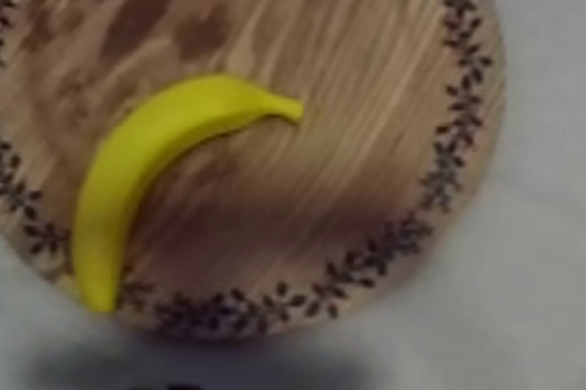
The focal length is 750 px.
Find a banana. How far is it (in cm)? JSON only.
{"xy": [216, 102], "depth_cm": 36.5}
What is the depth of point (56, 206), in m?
0.394
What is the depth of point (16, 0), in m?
0.410
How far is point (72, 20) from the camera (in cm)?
41.1
